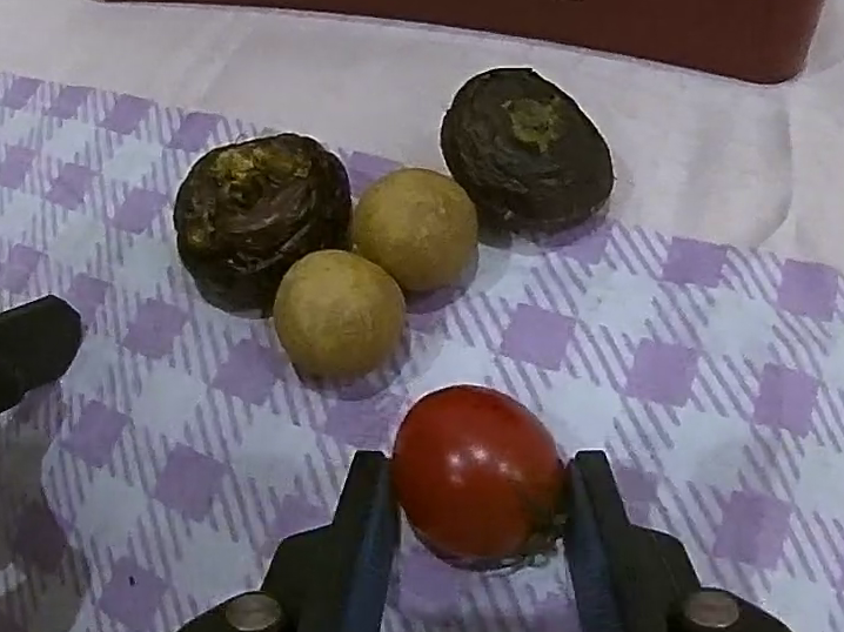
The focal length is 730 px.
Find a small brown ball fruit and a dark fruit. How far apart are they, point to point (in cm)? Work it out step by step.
Small brown ball fruit: pixel (419, 226), depth ~ 13.5 cm
Dark fruit: pixel (255, 204), depth ~ 13.8 cm
Gap in the image plane ~ 3.3 cm
Depth gap = 13.8 - 13.5 = 0.3 cm
Total distance = sqrt(gap in the image plane**2 + depth gap**2) = sqrt(3.3**2 + 0.3**2) = 3.3 cm
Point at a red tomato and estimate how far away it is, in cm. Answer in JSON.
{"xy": [477, 475], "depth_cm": 10.7}
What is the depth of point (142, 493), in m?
0.132
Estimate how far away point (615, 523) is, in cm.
9.7
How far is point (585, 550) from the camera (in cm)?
10.0
